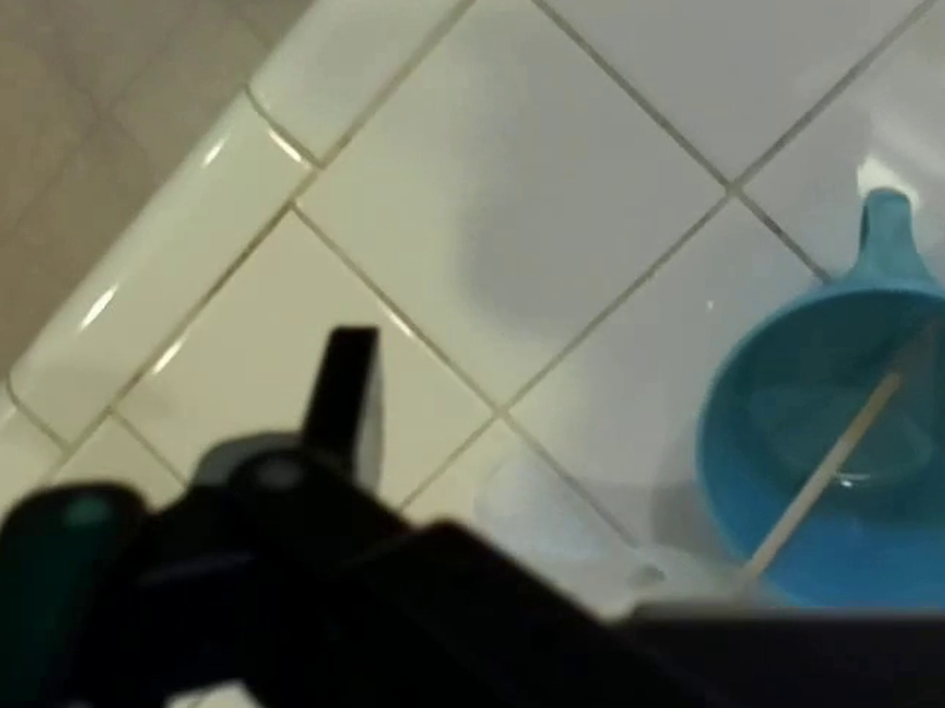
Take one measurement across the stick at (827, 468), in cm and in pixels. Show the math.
Real size ≈ 8.2 cm
Opposite edges: (740, 588), (898, 374)
Apparent size = √((898 - 740)² + (588 - 374)²) = 266 px
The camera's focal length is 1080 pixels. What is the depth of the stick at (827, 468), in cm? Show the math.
Distance from the camera = focal length × real size / apparent size = 1080 × 8.2 / 266 = 33.3 cm
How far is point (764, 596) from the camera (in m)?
0.30
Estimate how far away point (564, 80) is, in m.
0.35
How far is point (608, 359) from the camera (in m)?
0.37
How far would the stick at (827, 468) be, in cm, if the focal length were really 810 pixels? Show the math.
Distance from the camera = focal length × real size / apparent size = 810 × 8.2 / 266 = 25.0 cm
